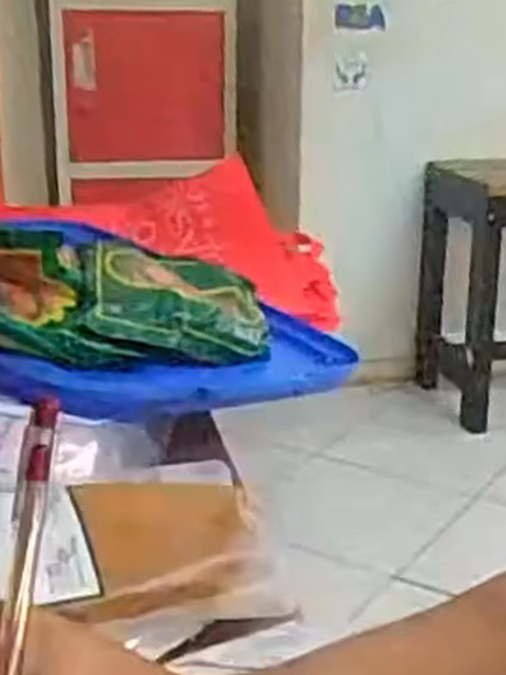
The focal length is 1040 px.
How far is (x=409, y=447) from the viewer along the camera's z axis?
1865mm

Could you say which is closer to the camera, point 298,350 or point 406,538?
point 298,350

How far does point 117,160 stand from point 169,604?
6.218 ft

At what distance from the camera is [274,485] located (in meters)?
1.82

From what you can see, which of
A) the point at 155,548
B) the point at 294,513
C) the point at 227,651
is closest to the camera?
the point at 227,651

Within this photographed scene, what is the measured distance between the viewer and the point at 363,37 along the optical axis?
1.96 m

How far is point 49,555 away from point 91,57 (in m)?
1.79

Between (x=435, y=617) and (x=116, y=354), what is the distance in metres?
0.39

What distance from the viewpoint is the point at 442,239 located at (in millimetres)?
1994

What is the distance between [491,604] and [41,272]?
1.536ft

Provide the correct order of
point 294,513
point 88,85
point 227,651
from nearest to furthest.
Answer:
point 227,651 < point 294,513 < point 88,85

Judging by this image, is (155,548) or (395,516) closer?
(155,548)

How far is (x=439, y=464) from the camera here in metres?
1.86

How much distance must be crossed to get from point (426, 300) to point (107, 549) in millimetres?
1596

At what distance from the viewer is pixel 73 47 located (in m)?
2.14

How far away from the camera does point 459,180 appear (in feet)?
6.33

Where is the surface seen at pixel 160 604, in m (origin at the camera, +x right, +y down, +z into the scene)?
(-0.042, 0.120, 0.468)

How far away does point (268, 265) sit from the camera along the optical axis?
1.10 meters

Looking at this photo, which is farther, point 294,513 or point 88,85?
point 88,85

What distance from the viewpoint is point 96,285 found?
756mm

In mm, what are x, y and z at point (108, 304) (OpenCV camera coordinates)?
(-102, -23, 739)

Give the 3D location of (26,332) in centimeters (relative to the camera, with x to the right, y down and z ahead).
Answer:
(-15.0, -0.3, 69.6)

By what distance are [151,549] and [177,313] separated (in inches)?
11.46
